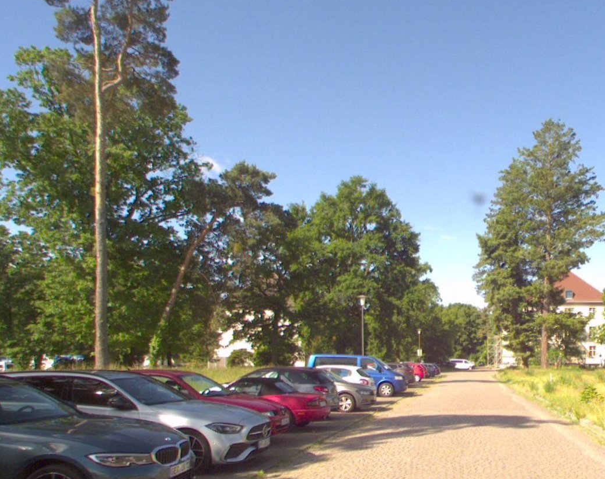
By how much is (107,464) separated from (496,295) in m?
62.7

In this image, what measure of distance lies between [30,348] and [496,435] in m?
71.7

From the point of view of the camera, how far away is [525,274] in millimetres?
63605

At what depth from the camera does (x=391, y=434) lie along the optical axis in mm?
11407

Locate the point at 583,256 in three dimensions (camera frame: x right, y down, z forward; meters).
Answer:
(30.07, 0.89, 56.96)

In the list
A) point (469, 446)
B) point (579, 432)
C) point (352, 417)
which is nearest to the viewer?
point (469, 446)

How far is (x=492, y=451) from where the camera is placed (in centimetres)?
851

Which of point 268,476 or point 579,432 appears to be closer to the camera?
point 268,476

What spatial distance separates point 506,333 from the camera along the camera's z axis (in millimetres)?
63104

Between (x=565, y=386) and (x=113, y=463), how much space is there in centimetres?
2289

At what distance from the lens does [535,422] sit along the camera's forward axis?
12.6 m

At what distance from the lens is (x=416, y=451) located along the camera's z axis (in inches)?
347

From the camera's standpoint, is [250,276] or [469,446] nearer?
[469,446]

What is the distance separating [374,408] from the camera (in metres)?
19.2

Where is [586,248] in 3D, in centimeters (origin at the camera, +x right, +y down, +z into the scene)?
(3149, 7, 5910)

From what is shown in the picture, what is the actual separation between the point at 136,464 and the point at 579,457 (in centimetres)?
613

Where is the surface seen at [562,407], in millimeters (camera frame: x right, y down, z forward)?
(7865, 4902, 15634)

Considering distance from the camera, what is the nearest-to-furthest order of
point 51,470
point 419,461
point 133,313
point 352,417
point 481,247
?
point 51,470 < point 419,461 < point 352,417 < point 133,313 < point 481,247

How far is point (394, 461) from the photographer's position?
26.6 ft

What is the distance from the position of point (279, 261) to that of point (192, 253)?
12.0m

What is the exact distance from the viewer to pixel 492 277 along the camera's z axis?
63.3m

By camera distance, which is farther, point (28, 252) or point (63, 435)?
point (28, 252)

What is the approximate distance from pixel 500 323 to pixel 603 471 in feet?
200
